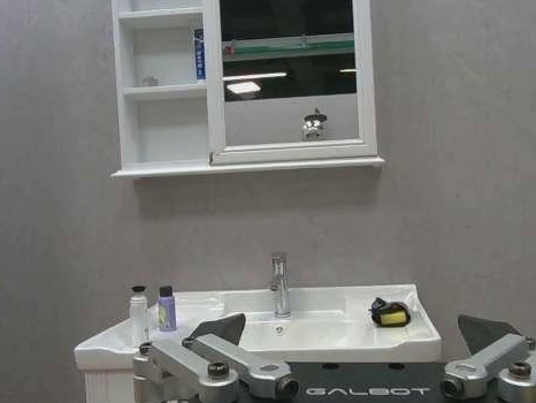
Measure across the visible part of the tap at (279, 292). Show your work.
Physical size ≈ 19.5 cm
Endpoints: (276, 252), (281, 316)
Size in the image = √((281 − 276)² + (316 − 252)²) = 64 px
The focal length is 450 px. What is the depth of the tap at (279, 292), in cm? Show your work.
Depth = focal length × physical size / size in the image = 450 × 19.5 / 64 = 137.1 cm
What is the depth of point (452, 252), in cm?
138.3
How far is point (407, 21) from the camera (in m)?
1.350
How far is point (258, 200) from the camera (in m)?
1.407
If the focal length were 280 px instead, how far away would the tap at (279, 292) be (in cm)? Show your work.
Depth = focal length × physical size / size in the image = 280 × 19.5 / 64 = 85.3 cm
